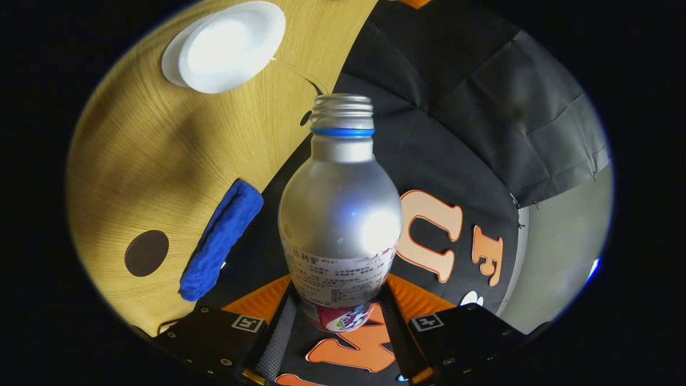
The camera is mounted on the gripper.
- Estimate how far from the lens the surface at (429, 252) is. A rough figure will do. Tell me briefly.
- About 493 millimeters.
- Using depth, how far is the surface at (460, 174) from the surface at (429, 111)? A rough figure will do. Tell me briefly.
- Around 297 millimeters.
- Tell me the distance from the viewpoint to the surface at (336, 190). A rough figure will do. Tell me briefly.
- About 71 millimeters.
